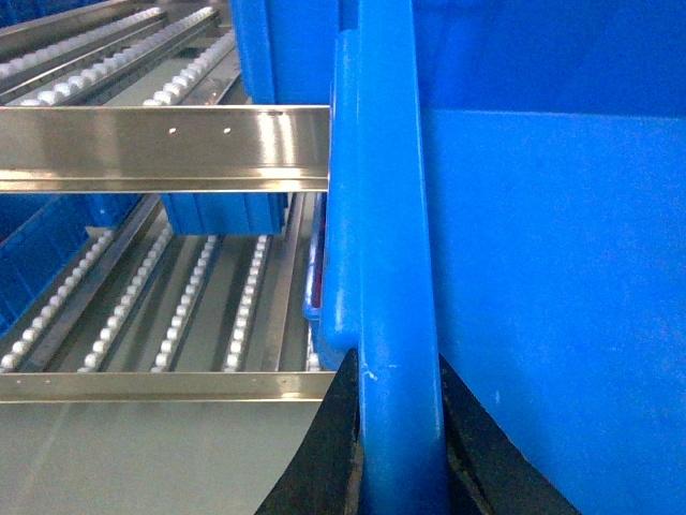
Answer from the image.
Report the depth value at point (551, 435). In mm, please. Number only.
215
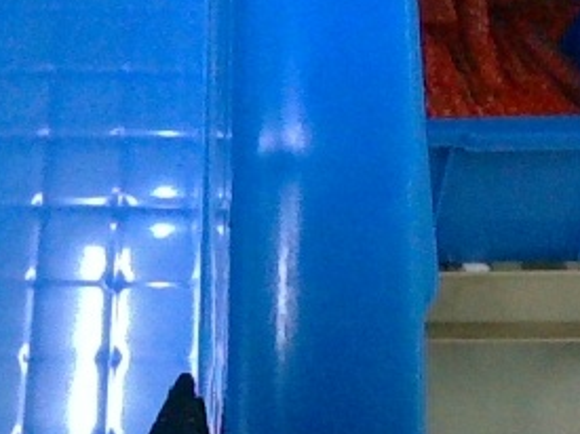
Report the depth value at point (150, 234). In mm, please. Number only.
236
